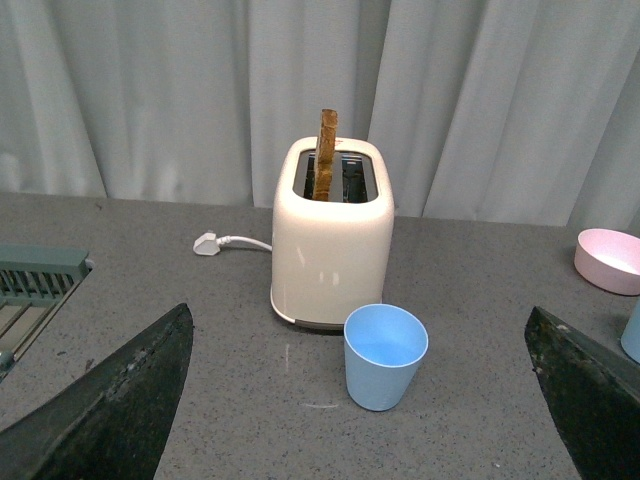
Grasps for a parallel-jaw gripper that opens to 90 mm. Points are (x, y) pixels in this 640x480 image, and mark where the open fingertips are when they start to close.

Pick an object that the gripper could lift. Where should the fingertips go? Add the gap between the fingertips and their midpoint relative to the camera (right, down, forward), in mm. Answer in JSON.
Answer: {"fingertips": [[335, 343], [428, 365]], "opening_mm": 90, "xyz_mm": [59, 104, 383]}

